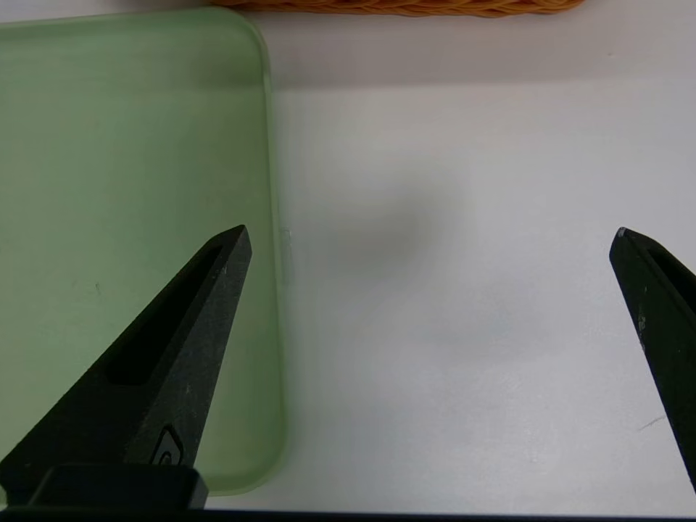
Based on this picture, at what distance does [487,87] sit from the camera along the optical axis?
0.268 m

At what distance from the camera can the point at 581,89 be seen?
0.859 ft

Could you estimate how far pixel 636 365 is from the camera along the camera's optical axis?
0.804 ft

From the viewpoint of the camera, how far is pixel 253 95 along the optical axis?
281mm

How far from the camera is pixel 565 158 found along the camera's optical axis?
0.259 meters

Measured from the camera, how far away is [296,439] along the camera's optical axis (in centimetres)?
26.3

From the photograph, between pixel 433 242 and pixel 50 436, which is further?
pixel 433 242

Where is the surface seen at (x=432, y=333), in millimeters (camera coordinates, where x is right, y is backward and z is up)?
(48, -259, -41)

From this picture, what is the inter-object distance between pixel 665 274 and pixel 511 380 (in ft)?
0.576

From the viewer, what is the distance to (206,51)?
28.7 cm

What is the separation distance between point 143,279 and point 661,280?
260 mm

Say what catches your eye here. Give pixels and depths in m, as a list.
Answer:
- pale green tray [86, 181]: 0.287 m

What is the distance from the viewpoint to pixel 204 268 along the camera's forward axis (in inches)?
3.97

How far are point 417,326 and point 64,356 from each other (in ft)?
0.659

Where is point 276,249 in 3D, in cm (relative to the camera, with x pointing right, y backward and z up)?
(-4.0, -27.2, 0.7)

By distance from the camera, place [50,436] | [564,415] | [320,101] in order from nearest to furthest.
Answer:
[50,436], [564,415], [320,101]

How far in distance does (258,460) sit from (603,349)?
201mm

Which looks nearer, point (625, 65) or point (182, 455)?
point (182, 455)
